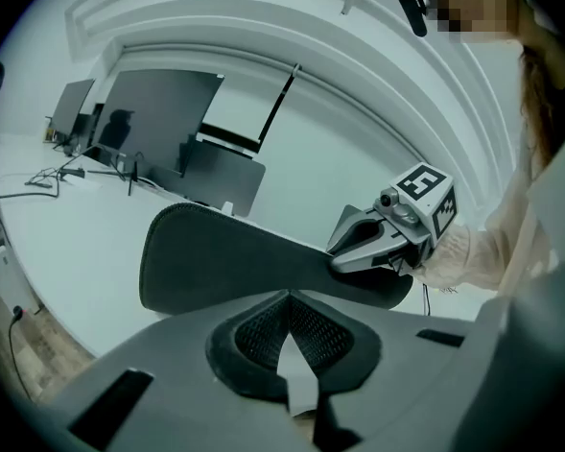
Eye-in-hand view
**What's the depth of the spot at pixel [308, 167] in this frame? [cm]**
The depth of the spot at pixel [308, 167] is 85.2 centimetres.

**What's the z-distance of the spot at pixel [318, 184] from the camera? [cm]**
From the viewpoint of this photo, the spot at pixel [318, 184] is 88.4 centimetres away.

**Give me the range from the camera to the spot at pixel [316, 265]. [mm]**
From the viewpoint of this photo, the spot at pixel [316, 265] is 172 millimetres away.

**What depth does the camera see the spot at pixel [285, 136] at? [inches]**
The spot at pixel [285, 136] appears at a camera distance of 31.2 inches.

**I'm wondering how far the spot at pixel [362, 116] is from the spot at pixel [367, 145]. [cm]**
The spot at pixel [367, 145] and the spot at pixel [362, 116] are 22.2 centimetres apart.

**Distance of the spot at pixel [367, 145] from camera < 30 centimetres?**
No.

